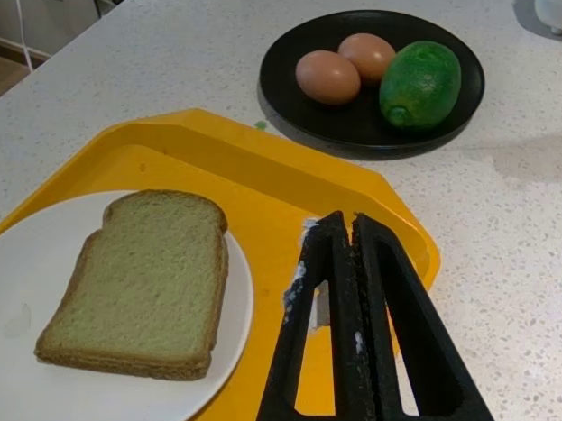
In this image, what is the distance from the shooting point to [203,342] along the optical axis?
1.166 ft

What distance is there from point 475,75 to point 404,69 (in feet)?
0.355

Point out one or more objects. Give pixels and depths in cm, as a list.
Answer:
- white plate [15, 398]: 35.1 cm
- bread [136, 282]: 38.7 cm

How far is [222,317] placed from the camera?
14.98 inches

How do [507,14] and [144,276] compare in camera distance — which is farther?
[507,14]

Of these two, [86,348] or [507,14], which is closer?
[86,348]

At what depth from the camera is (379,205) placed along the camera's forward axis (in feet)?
1.418

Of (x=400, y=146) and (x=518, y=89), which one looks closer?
(x=400, y=146)

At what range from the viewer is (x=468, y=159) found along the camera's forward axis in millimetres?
496

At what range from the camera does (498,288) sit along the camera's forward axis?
0.408m

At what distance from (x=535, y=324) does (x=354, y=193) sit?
0.158 m

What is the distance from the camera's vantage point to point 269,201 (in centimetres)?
46.9

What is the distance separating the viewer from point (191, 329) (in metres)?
0.360

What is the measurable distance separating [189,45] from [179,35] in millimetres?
22

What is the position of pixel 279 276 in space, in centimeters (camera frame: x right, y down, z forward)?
(-0.1, 4.8, 41.9)

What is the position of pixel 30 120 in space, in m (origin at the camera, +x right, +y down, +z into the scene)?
(-0.228, -0.081, 0.544)

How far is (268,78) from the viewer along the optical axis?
55.3 cm

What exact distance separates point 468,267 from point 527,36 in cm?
31.3
